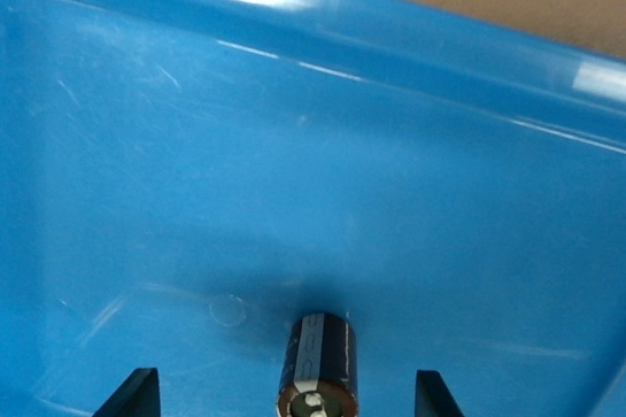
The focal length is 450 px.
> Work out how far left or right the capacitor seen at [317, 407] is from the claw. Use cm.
right: 1.1 cm
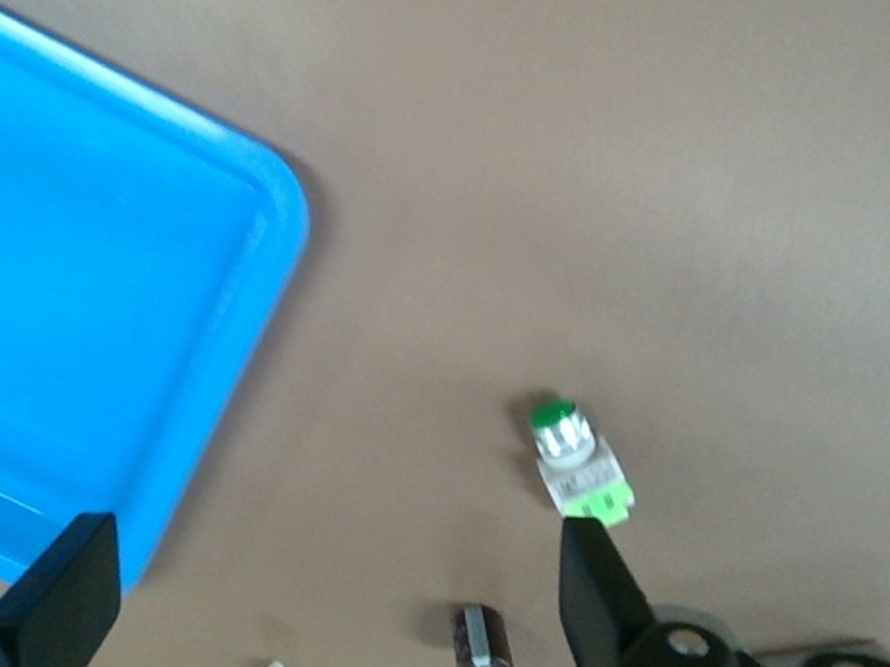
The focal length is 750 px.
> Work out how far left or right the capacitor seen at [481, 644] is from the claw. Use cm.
right: 5.9 cm
